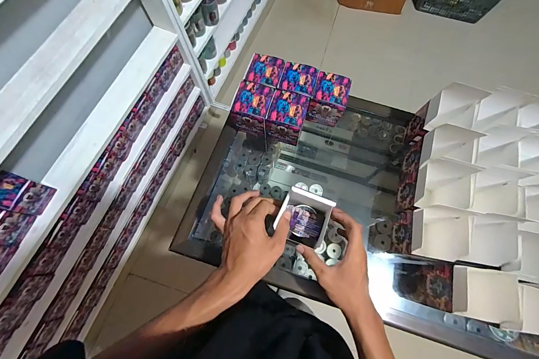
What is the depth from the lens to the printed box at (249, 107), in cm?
56.3
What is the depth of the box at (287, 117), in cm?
55.6
